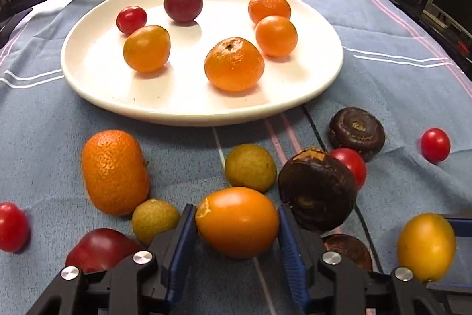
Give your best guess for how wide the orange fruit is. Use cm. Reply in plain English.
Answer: To fit around the orange fruit, the fingers should spread 3.7cm.
